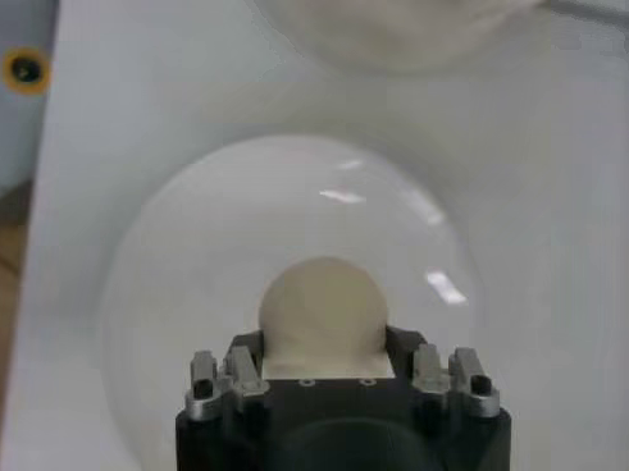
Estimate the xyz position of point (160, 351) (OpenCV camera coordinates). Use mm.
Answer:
(-118, 89, 320)

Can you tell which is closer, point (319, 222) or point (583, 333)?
point (319, 222)

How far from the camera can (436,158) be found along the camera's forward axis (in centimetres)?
40.7

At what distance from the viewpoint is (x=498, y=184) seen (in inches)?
16.74

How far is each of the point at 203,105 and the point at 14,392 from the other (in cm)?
25.8

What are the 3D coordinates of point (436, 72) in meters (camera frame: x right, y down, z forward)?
(0.118, -0.159, 0.414)

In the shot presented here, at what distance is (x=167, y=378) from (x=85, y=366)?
0.06 m

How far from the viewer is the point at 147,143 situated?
0.34 metres

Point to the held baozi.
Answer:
[324, 309]

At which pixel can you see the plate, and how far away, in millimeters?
[165,295], 324 millimeters

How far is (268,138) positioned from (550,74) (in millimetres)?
325

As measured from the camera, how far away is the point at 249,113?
0.36 m

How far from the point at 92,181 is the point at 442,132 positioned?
1.027 ft

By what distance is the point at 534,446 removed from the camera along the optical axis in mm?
420

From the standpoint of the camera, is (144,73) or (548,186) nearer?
(144,73)

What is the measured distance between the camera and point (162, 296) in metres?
0.32

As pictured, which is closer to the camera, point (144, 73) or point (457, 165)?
point (144, 73)

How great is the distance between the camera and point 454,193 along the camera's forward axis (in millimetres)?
410

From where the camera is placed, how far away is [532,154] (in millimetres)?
439
